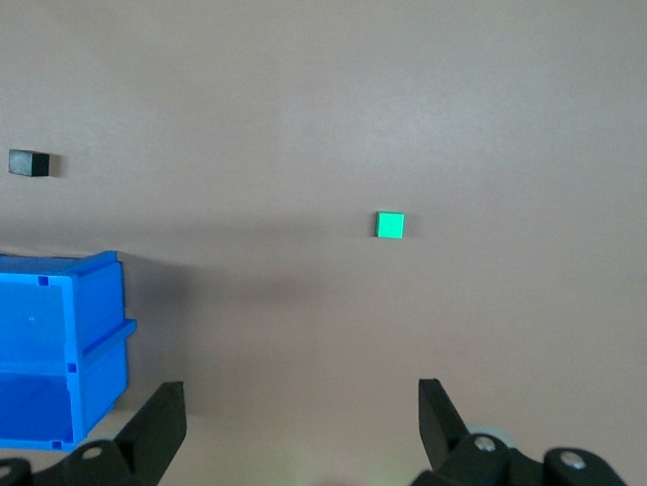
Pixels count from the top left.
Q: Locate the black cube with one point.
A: (31, 163)
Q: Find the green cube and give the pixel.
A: (389, 223)
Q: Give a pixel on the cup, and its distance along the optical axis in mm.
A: not in frame
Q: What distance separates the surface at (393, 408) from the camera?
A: approximately 664 millimetres
